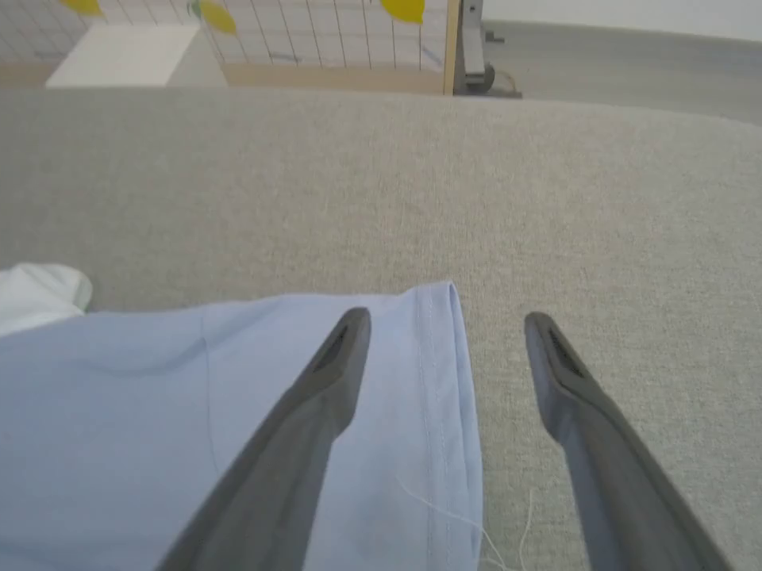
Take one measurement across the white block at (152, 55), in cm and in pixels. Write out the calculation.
Physical span ~ 24.6 cm
Endpoints: (66, 56), (212, 55)
Span in pixels = sqrt((212 - 66)**2 + (56 - 55)**2) = 146 px
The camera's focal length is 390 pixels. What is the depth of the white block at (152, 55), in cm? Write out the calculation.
Distance from the camera = focal length * physical span / span in pixels = 390 * 24.6 / 146 = 65.7 cm
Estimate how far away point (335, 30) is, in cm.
69.3
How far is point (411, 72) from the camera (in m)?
0.758
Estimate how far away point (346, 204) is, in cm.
23.2
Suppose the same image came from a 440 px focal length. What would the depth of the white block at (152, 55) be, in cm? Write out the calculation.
Distance from the camera = focal length * physical span / span in pixels = 440 * 24.6 / 146 = 74.1 cm
